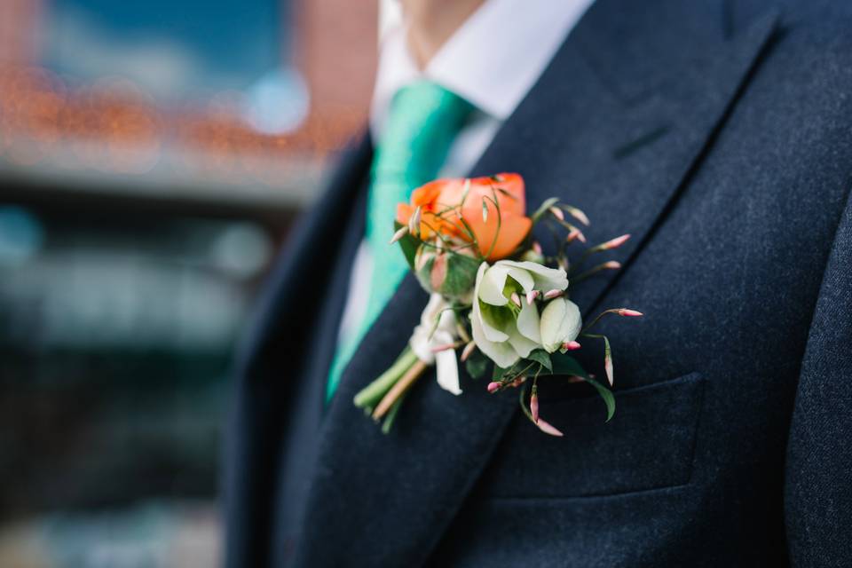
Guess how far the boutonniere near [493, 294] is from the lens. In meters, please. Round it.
0.31
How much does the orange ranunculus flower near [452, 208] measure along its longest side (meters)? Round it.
0.05
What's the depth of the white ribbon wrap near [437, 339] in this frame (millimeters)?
351
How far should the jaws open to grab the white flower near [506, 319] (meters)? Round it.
0.03
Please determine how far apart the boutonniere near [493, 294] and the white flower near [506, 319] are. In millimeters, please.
12
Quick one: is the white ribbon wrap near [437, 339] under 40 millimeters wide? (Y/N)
Y
